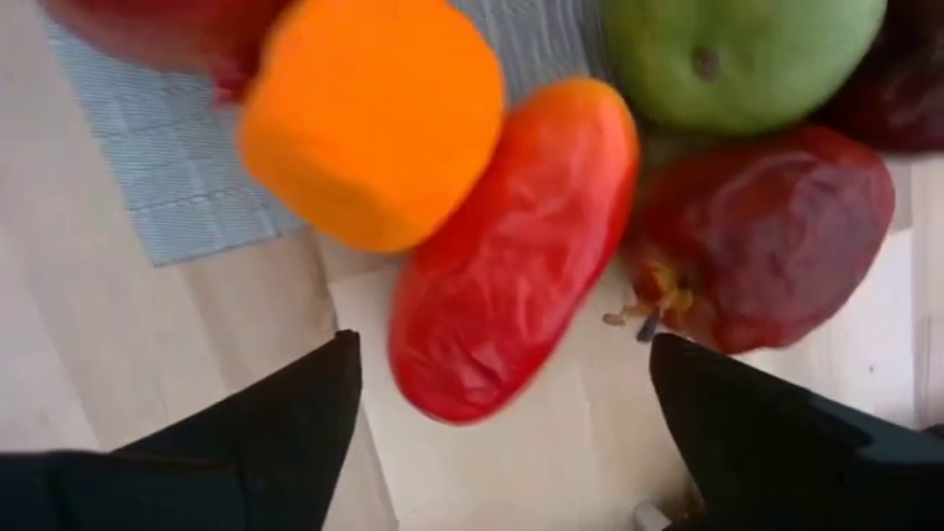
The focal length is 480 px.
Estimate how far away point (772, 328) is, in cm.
15.0
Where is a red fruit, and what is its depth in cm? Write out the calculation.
Location: (499, 278)
Edges: (413, 403), (622, 101)
Apparent size = √((622 - 413)² + (403 - 101)²) = 367 px
True size ≈ 10.3 cm
Distance from the camera = focal length · true size / apparent size = 480 · 10.3 / 367 = 13.5 cm
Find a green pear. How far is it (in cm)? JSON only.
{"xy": [729, 65], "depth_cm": 13.9}
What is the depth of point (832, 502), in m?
0.061
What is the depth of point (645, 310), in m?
0.181
